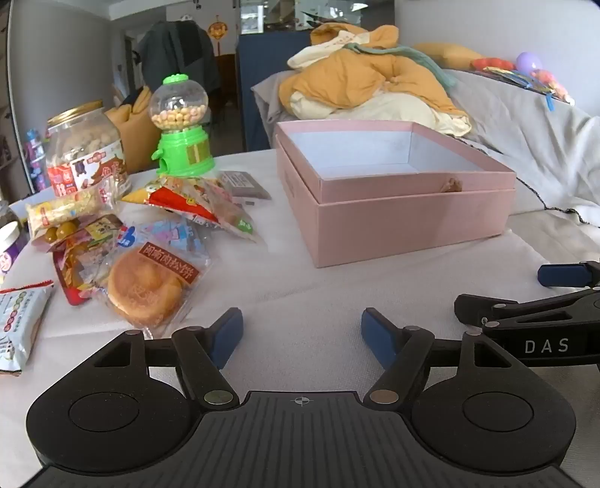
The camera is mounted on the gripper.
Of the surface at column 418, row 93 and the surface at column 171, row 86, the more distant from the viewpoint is the surface at column 418, row 93.
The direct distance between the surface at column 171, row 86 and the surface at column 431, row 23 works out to 156.7 centimetres.
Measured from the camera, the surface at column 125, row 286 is 15.5 centimetres away.
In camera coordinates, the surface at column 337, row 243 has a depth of 19.7 centimetres.
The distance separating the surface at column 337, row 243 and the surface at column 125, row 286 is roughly 14.8 centimetres.
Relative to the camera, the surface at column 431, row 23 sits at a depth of 106.0 centimetres.
